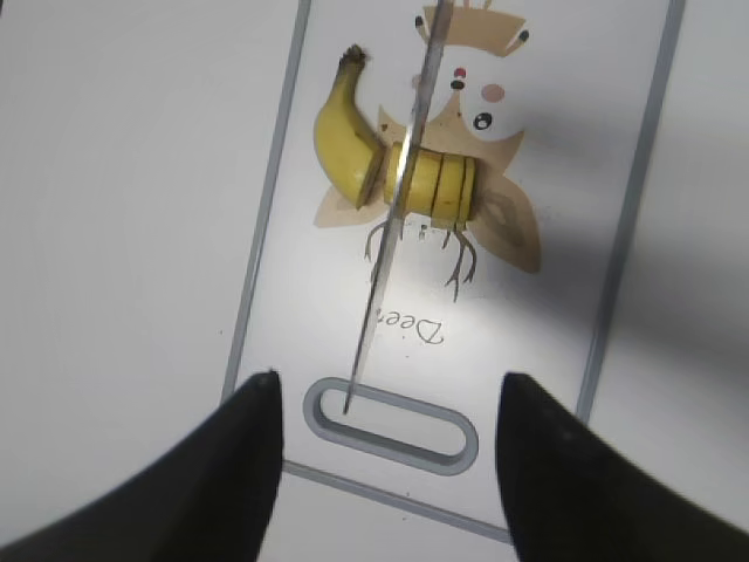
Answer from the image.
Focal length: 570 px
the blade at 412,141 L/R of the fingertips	right
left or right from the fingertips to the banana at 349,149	left
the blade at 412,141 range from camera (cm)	33
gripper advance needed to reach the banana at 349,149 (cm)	22
